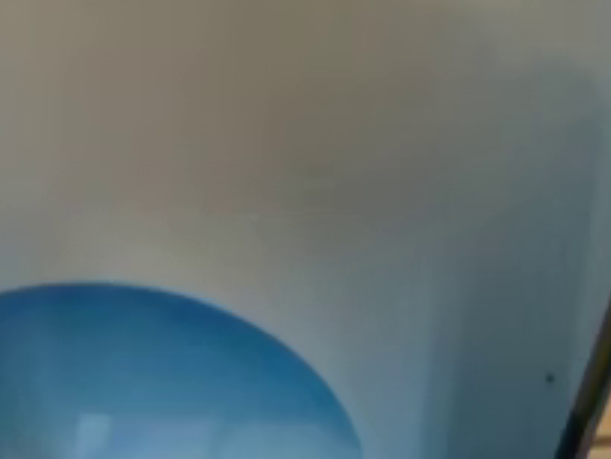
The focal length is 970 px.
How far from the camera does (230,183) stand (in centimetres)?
6.2

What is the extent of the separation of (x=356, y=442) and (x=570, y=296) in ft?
0.059

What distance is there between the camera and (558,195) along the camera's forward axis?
6.5 centimetres

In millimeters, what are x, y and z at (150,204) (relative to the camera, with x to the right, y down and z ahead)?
(-10, -2, 62)

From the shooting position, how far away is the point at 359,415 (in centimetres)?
7.2

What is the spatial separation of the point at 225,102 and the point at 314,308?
16 mm

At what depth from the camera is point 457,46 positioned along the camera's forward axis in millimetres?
60

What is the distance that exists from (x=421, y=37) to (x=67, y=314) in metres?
0.029

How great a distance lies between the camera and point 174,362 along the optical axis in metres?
0.067

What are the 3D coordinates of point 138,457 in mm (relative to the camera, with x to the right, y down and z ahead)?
(-12, 17, 71)

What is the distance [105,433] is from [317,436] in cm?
1.6

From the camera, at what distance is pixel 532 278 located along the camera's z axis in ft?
0.223

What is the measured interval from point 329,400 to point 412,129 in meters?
0.021

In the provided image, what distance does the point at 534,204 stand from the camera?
0.065 m

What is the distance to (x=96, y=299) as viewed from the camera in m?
0.064

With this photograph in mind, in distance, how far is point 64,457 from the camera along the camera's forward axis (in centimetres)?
7.0

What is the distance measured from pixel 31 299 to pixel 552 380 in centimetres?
3.7

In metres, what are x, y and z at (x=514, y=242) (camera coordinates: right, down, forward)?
(0.013, 0.001, 0.067)
